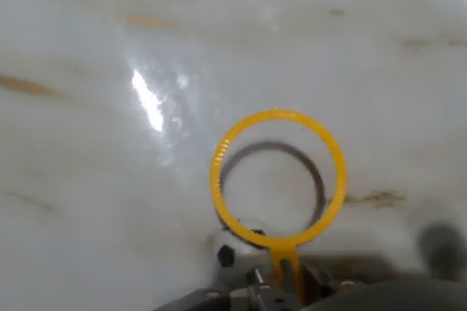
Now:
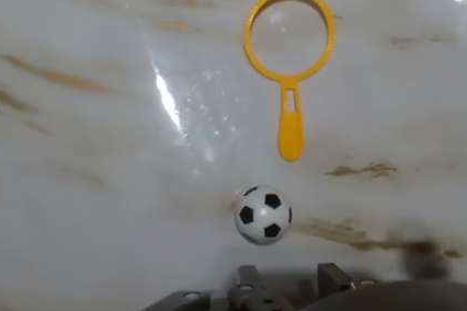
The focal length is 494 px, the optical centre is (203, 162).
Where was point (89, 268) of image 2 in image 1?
out of view
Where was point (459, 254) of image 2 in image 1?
out of view
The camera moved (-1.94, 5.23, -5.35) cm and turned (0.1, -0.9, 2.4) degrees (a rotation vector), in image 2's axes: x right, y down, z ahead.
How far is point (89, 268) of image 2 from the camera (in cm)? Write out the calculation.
In image 1: out of view, so can't triangulate
Depth ≈ 32.4 cm
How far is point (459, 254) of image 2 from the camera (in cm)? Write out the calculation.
In image 1: out of view, so can't triangulate
Depth ≈ 32.5 cm
